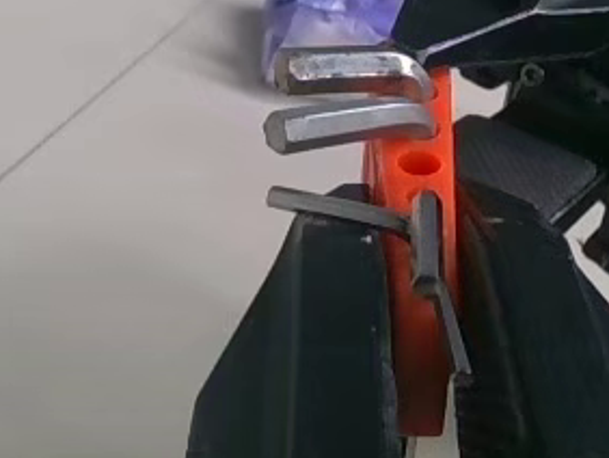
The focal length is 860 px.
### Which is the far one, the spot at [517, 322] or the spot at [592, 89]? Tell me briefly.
The spot at [592, 89], I'd say.

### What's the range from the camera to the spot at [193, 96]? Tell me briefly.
The camera is 46.4 cm from the spot at [193, 96].

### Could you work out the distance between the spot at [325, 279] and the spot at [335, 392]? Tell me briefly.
roughly 1.1 cm

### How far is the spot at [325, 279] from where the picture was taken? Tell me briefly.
Depth: 7.2 cm.

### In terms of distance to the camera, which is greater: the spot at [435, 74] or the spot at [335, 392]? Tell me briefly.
The spot at [435, 74] is further.

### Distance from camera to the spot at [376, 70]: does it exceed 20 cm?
nope

